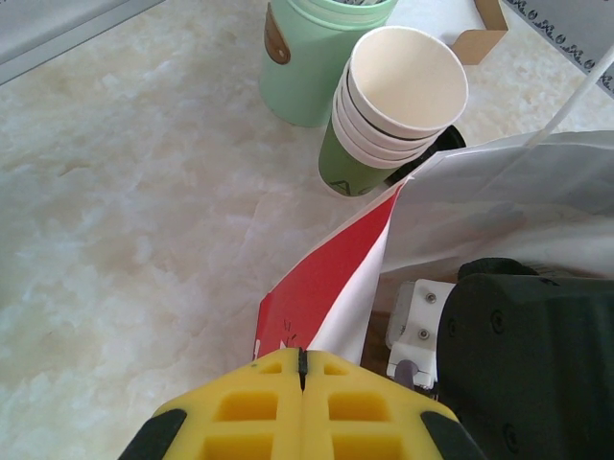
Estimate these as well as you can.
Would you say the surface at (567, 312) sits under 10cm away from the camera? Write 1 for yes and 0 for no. 1
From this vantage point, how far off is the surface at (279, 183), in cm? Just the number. 39.0
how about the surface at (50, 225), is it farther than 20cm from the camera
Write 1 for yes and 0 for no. 1
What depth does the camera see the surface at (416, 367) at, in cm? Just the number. 18.5
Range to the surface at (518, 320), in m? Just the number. 0.085
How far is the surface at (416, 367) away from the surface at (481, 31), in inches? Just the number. 16.5
